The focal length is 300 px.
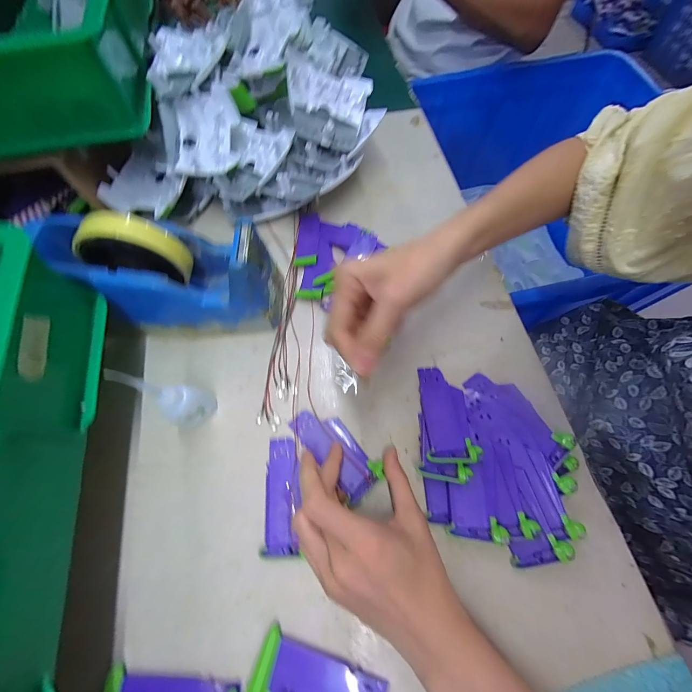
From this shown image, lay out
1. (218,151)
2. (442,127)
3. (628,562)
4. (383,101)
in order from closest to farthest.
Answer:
(628,562), (218,151), (383,101), (442,127)

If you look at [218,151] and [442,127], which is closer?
[218,151]

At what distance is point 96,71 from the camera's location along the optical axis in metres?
0.24

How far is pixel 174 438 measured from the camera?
275mm

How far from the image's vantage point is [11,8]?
15.25 inches

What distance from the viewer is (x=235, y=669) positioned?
0.693 ft

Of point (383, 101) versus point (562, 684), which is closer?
point (562, 684)

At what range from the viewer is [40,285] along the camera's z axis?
0.695 feet

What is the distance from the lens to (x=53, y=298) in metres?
0.22

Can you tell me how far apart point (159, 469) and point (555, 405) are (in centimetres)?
36.0

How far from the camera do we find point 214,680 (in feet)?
0.68

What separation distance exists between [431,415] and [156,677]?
27.5cm

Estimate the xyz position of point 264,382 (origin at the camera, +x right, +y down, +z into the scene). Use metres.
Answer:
(-0.079, 0.036, 0.295)

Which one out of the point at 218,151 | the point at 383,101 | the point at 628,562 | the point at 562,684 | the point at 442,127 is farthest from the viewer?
the point at 442,127

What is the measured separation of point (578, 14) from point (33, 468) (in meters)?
2.60

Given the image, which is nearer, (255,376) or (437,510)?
(437,510)

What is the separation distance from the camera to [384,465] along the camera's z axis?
25.7cm

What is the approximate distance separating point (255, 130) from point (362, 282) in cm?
29.4

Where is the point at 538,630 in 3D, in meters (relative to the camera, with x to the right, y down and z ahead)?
(0.139, 0.205, 0.218)

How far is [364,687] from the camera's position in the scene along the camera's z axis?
0.21 m

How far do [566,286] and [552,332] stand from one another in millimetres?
64

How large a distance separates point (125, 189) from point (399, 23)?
688 millimetres

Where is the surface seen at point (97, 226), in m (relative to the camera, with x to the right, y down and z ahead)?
(-0.184, -0.089, 0.224)
